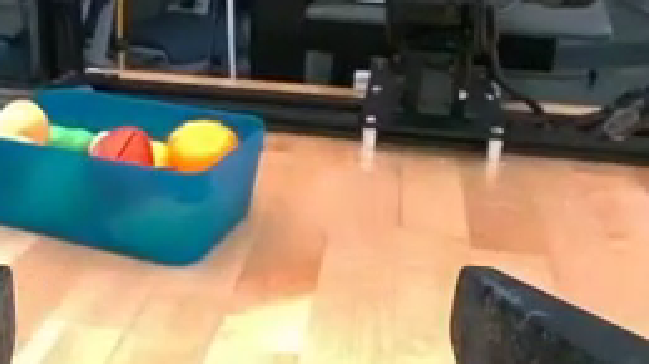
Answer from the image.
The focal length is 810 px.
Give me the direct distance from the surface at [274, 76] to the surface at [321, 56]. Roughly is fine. ~7cm
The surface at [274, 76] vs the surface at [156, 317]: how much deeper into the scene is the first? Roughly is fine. ~65cm
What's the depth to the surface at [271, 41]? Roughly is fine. ~108cm
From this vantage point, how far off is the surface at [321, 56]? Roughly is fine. ~107cm
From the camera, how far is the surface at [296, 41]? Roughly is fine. ~107cm
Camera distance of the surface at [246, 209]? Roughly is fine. ~57cm
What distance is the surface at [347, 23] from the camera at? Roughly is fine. ~102cm
